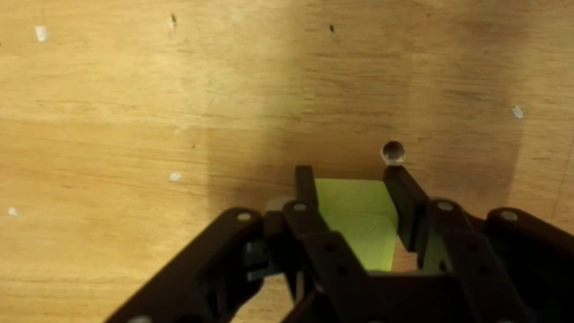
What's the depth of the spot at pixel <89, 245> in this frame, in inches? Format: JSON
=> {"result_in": 7.3}
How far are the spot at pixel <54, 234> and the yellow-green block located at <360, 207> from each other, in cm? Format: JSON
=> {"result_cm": 15.2}
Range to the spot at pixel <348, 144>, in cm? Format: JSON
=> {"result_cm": 16.7}
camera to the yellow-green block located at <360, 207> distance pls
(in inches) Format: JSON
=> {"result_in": 5.6}
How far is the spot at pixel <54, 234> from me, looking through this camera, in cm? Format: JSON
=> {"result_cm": 18.4}
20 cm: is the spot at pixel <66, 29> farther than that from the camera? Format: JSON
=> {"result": false}
